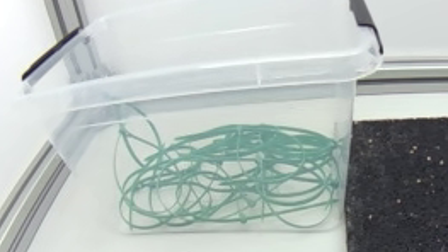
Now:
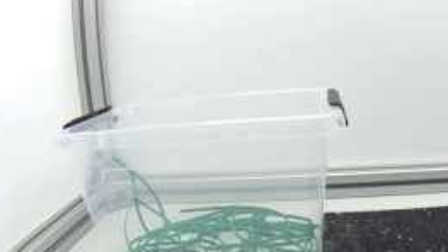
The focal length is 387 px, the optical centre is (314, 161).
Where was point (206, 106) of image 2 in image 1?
[195, 8]
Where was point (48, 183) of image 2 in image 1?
[25, 119]
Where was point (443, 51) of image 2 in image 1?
out of view
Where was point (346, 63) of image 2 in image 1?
out of view
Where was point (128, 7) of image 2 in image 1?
out of view
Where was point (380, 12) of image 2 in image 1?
out of view
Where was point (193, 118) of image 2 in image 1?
[179, 23]
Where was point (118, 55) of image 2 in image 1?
out of view
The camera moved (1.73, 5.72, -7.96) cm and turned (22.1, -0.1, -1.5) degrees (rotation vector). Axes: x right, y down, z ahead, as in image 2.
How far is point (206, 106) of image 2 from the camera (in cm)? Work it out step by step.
Same point in image 1: (195, 8)
Lens distortion: too large to triangulate
Depth ≈ 47.6 cm
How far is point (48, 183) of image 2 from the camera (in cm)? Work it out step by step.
Same point in image 1: (25, 119)
Lens distortion: too large to triangulate
Depth ≈ 46.6 cm
